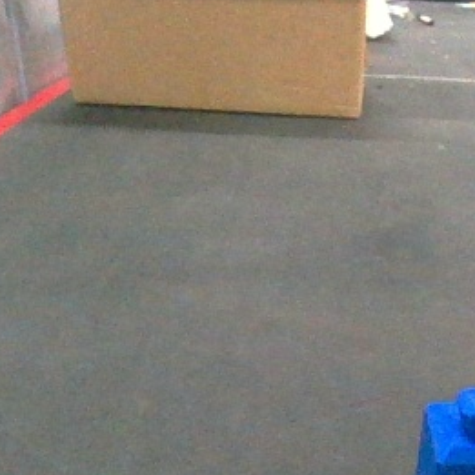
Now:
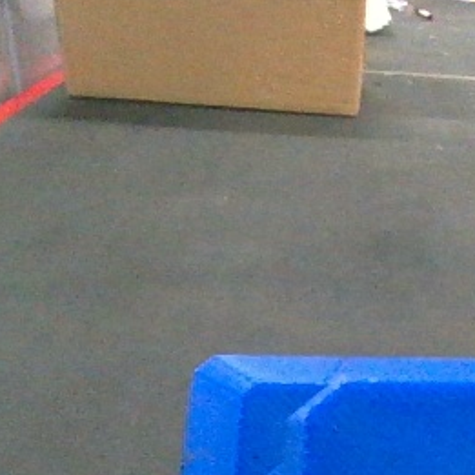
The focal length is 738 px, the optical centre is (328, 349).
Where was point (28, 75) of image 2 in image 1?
[34, 83]
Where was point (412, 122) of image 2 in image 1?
[413, 124]
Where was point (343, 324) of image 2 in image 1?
[345, 316]
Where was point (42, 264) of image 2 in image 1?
[50, 263]
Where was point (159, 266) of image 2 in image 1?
[164, 263]
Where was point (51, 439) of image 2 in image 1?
[60, 427]
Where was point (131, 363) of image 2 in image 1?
[138, 354]
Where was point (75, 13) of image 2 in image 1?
[80, 21]
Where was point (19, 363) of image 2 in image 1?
[28, 355]
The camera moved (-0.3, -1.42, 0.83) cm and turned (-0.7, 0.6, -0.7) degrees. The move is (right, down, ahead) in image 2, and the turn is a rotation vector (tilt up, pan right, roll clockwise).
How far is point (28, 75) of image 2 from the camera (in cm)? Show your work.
Same point in image 1: (34, 83)
Lens distortion: small
Corrected for the turn = (34, 83) rotated by (0.7, -0.6, 0.7) degrees = (27, 68)
Shift in y = 68 − 75 = -7 px, too small to triangulate
Estimated depth ≈ 122.9 cm
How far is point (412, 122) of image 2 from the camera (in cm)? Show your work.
Same point in image 1: (413, 124)
Lens distortion: small
Corrected for the turn = (413, 124) rotated by (0.7, -0.6, 0.7) degrees = (408, 115)
Shift in y = 115 − 122 = -7 px, too small to triangulate
Estimated depth ≈ 113.1 cm
